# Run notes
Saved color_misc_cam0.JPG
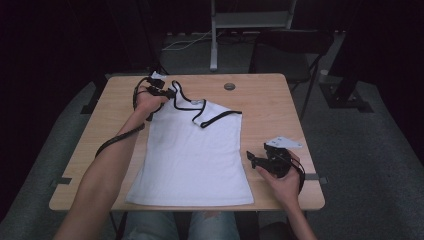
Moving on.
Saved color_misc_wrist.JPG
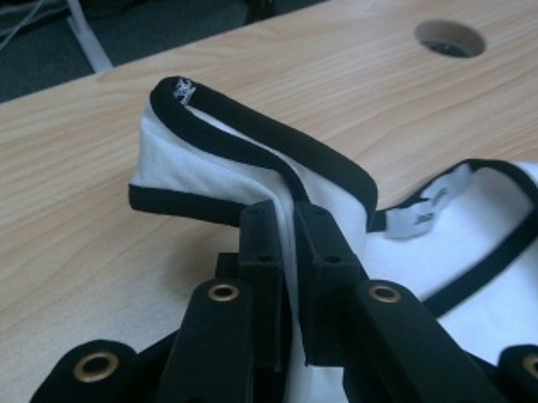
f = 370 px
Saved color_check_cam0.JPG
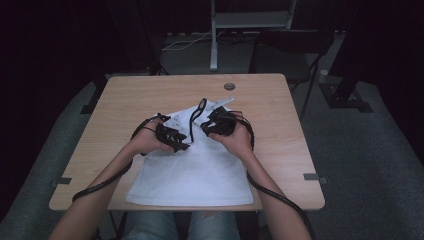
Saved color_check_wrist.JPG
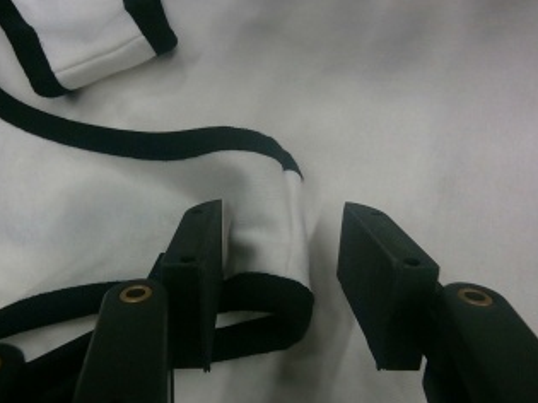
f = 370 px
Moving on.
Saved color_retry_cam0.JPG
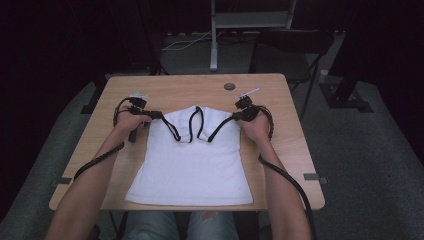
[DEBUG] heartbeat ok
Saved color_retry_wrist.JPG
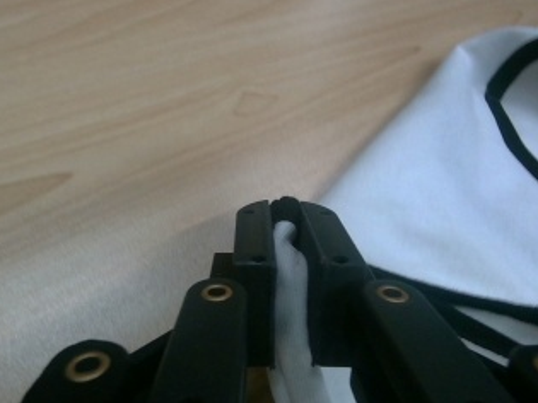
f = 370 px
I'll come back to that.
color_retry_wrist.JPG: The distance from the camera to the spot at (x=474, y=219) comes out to 5 inches.
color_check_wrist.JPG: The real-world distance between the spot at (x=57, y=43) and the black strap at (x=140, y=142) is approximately 2 inches.
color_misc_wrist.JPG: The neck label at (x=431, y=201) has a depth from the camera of 7 inches.
